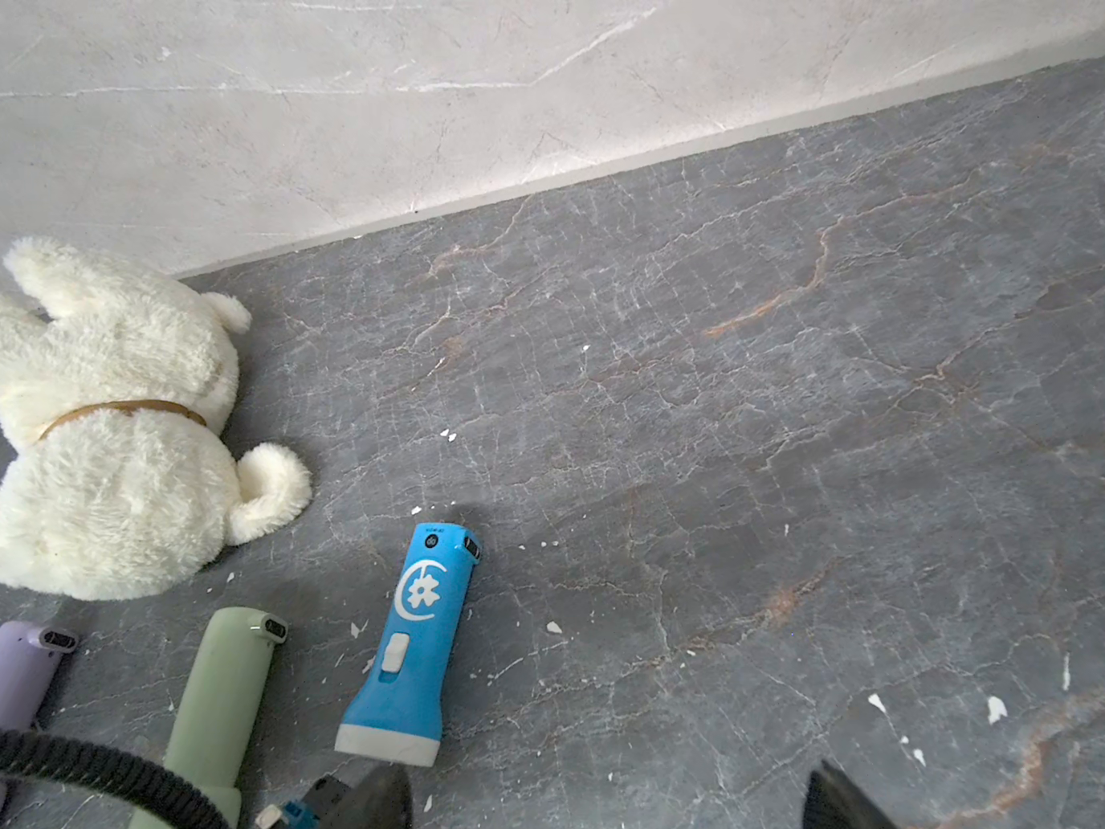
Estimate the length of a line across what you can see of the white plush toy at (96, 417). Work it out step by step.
True size ≈ 24.0 cm
Edges: (31, 239), (161, 591)
Size in pixels = √((161 − 31)² + (591 − 239)²) = 375 px
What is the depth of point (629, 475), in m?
0.319
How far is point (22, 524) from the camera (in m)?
0.284
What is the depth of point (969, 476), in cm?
27.4
